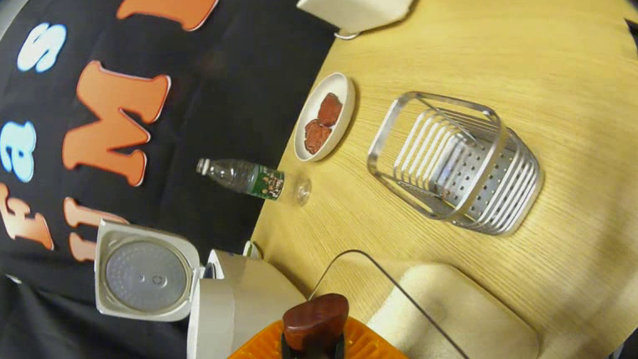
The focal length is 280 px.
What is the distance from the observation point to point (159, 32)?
50.4 centimetres

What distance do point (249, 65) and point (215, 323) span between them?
0.65 meters

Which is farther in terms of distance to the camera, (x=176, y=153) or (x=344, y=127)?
(x=176, y=153)

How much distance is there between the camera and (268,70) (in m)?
0.65

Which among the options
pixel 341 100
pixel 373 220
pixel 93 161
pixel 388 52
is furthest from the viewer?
pixel 93 161

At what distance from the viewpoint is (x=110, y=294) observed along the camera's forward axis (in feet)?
1.15

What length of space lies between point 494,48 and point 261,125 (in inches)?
23.67

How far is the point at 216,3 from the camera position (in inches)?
20.47

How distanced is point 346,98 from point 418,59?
0.14 meters

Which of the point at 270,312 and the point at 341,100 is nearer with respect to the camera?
the point at 270,312

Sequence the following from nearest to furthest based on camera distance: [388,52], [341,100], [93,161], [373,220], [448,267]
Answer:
[448,267] < [373,220] < [388,52] < [341,100] < [93,161]

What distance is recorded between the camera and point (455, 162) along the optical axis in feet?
0.71

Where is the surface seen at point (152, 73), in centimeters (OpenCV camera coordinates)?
(-42.1, -31.9, 54.7)

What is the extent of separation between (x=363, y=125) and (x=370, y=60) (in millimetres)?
157

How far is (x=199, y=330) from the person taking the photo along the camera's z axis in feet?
0.74

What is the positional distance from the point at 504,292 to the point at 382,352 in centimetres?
12.5

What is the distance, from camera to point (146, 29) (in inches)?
19.12

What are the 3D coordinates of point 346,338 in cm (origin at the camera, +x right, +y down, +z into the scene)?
(1.4, 8.3, 10.4)

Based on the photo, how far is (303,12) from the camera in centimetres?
60.2

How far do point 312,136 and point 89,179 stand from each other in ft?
2.18

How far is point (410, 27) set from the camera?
361mm

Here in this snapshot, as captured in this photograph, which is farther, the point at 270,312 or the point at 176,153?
the point at 176,153

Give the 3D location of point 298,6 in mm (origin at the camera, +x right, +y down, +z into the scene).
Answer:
(-36, -391, 431)
